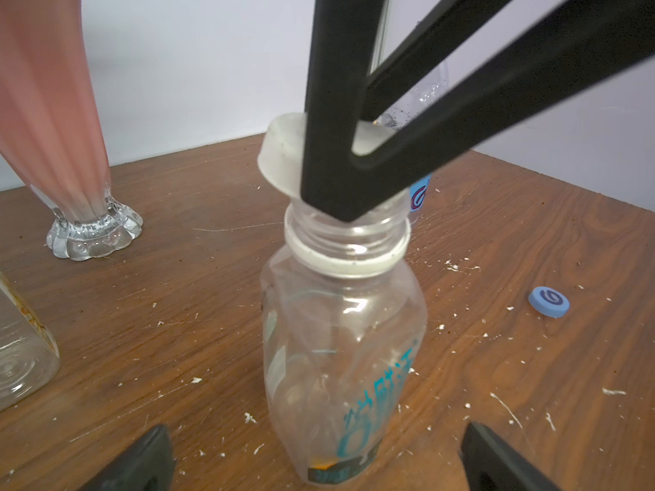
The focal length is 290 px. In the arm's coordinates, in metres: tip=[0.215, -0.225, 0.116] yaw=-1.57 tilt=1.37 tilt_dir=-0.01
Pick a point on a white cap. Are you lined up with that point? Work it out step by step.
White cap: pixel (282, 159)
Spot straight below the gripper: below the picture
Gap right in the picture ≈ -0.011 m
Gap up in the picture ≈ 0.032 m
Picture right, in the arm's axes = (cos(yaw), sin(yaw)) = (cos(-1.57), sin(-1.57)) = (0.001, -1.000)
Picture up, in the arm's axes = (-sin(yaw), cos(yaw)) = (1.000, 0.001)
Move = gap right × picture right + gap up × picture up = -0.011 × (0.001, -1.000) + 0.032 × (1.000, 0.001) = (0.032, 0.011) m
Target = tip + move = (0.215, -0.225) + (0.032, 0.011) = (0.247, -0.214) m
Distance to move = √(0.032² + 0.011²) = 0.034 m
Lined up (within 0.02 m)? 0.034 ≥ 0.02, so no
